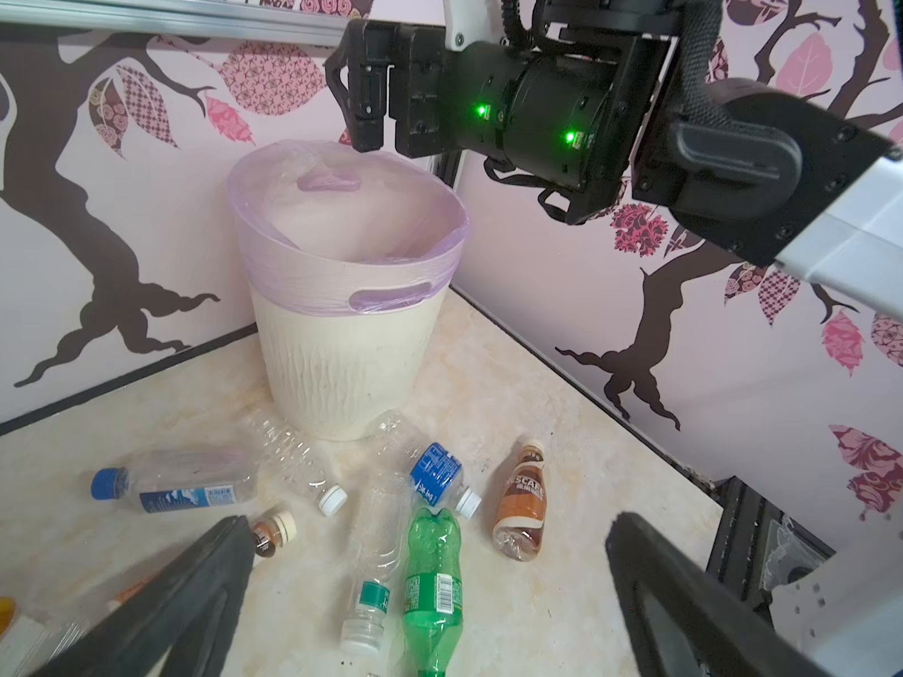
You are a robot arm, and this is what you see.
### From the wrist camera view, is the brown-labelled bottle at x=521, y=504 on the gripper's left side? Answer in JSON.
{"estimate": false}

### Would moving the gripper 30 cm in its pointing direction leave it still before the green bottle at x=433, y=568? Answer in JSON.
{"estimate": false}

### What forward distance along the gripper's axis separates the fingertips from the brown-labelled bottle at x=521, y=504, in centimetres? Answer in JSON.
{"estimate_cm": 26}

